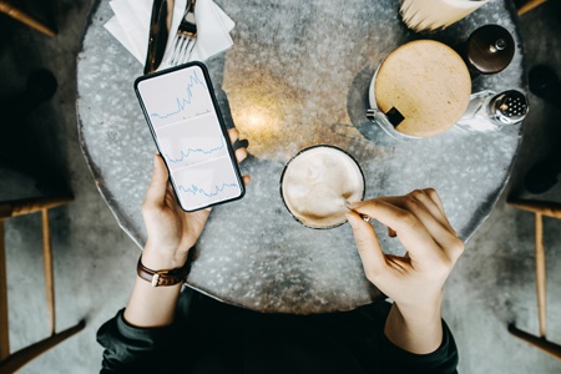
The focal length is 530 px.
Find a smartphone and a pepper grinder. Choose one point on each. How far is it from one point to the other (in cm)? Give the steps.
Smartphone: at (191, 135), depth ~ 54.1 cm
Pepper grinder: at (488, 50), depth ~ 54.3 cm
Difference in the image plane ~ 31.7 cm
Depth difference = 54.3 - 54.1 = 0.2 cm
Total distance = sqrt(difference in the image plane**2 + depth difference**2) = sqrt(31.7**2 + 0.2**2) = 31.7 cm
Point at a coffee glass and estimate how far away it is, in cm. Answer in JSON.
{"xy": [321, 186], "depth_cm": 57.7}
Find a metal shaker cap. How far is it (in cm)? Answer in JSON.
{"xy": [509, 107], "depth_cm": 51.6}
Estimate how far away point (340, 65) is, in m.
0.595
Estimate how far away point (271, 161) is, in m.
0.597
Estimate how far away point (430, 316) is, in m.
0.585
